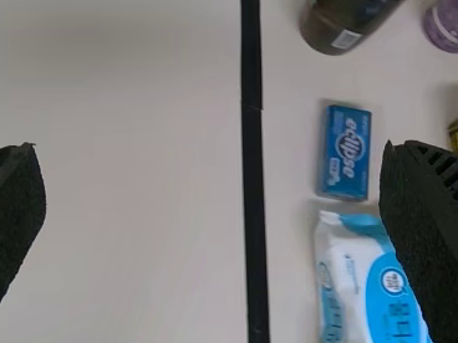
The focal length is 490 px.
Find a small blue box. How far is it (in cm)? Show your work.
Pixel: (346, 152)
Endpoints: (342, 199), (349, 106)
Apparent span = sqrt((349 - 342)^2 + (199 - 106)^2) = 93 px
Actual span: about 8.1 cm
Distance = focal length * actual span / apparent span = 490 * 8.1 / 93 = 42.7 cm
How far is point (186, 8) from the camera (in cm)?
44.7
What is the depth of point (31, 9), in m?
0.42
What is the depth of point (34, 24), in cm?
41.7
